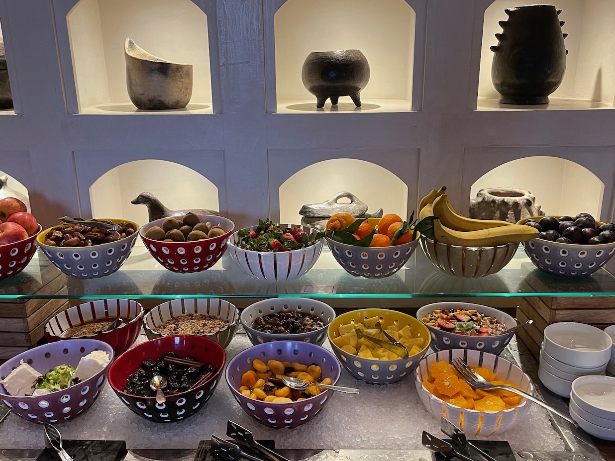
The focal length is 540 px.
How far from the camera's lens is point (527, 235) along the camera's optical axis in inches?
47.7

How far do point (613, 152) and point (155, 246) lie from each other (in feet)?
4.46

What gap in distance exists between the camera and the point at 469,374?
124 cm

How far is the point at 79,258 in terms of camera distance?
50.5 inches

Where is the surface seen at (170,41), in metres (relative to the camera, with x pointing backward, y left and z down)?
(-2.02, 0.51, -0.71)

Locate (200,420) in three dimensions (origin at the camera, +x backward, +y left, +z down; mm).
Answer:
(-1244, 247, 438)

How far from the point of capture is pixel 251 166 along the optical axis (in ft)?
5.46

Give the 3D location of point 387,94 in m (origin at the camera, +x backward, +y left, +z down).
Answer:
(-2.02, -0.30, -0.51)

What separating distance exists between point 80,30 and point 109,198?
0.60 m

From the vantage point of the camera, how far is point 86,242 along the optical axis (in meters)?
1.31

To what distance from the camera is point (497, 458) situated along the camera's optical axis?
3.59 feet

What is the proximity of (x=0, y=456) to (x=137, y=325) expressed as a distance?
434mm

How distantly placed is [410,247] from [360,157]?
474 millimetres

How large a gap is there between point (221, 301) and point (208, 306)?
4 cm

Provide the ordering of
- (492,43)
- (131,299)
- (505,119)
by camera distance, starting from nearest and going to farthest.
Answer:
1. (131,299)
2. (505,119)
3. (492,43)

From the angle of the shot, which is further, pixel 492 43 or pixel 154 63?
pixel 492 43

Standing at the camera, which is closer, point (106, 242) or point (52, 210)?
point (106, 242)

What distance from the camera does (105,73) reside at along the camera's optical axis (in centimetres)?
200

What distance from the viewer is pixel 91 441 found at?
117cm

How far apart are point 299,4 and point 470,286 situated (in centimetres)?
123

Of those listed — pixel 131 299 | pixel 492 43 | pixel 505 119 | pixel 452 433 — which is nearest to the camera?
pixel 452 433

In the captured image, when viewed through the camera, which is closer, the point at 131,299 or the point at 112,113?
the point at 131,299

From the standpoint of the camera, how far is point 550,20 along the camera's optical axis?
160 cm
